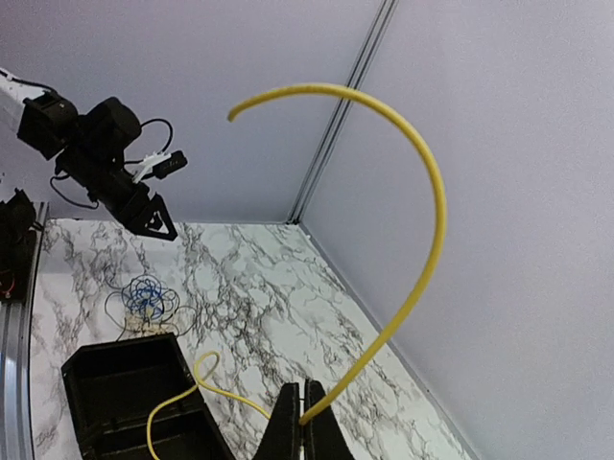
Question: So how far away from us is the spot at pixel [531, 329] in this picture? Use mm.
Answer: 465 mm

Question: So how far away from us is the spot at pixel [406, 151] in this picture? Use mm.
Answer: 719 mm

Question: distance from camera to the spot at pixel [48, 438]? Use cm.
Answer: 28.8 cm

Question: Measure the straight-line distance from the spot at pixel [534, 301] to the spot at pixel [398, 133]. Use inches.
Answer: 18.8 in

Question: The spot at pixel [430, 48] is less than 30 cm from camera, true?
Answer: no

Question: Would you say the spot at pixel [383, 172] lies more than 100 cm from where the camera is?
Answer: no

